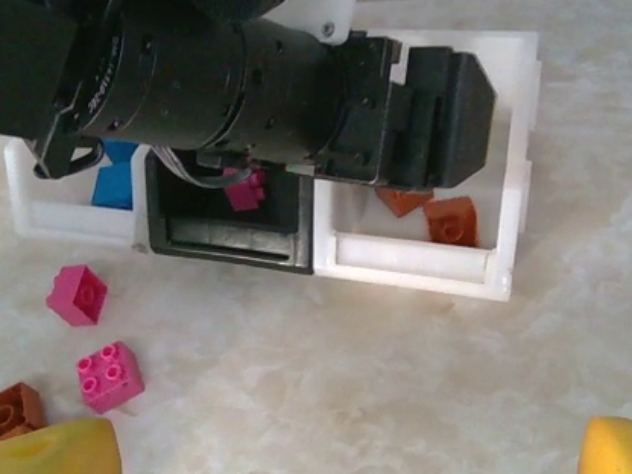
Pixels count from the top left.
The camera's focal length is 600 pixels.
When laying out callouts, which side of the magenta brick seen at (78, 295), left or right, is farther from the gripper?
left
If the robot collected items in top-down order as shown in the photo, which of the pink brick seen at (111, 382) or the magenta brick seen at (78, 295) would be collected earlier?
the magenta brick
If this photo were mirrored side-to-side, on which side of centre would the magenta brick seen at (78, 295) be: left or right?
right
